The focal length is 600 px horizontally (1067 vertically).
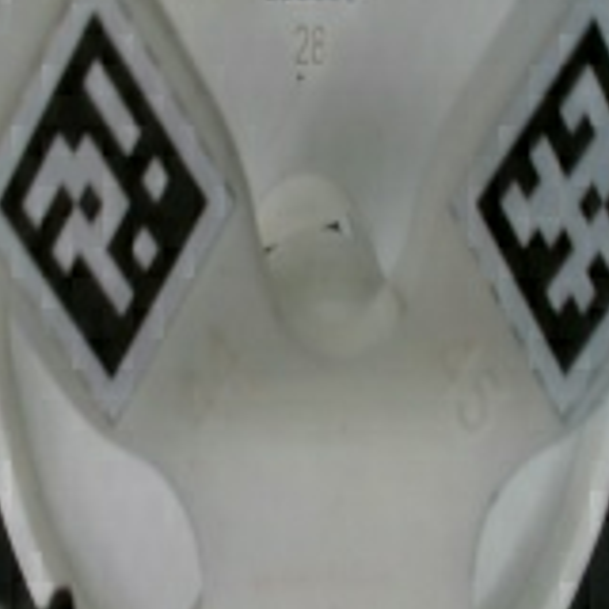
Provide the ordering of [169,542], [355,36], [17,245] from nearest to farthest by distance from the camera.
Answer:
[17,245] → [355,36] → [169,542]

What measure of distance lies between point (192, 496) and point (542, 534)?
0.500ft

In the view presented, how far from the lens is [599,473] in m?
0.19

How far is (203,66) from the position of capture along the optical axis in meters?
0.18

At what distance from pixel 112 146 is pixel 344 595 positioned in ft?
0.15

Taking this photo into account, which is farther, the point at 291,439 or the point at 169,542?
the point at 169,542

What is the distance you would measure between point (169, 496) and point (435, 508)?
13.1 centimetres

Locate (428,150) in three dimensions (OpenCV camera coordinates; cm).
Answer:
(3.8, -2.6, 18.4)

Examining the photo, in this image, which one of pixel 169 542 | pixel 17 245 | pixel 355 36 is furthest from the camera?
pixel 169 542

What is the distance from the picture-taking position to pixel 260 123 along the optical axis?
18.1 centimetres

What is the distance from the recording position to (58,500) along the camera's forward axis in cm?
19.5

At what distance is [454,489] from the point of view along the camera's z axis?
84mm

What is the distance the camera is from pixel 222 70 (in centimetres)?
17.9

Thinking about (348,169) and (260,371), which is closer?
(260,371)

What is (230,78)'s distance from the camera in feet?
0.59

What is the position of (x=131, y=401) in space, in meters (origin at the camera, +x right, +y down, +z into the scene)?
(-0.023, 0.007, 0.081)

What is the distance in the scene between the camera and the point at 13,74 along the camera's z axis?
7.4cm

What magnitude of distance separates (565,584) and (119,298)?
0.16 meters

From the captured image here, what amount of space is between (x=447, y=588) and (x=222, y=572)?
0.03 m

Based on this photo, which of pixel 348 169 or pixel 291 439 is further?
pixel 348 169

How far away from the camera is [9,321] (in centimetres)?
18.5

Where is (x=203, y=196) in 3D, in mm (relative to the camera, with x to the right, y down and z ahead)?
(-13, -8, 78)

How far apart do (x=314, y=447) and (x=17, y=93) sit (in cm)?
4.6
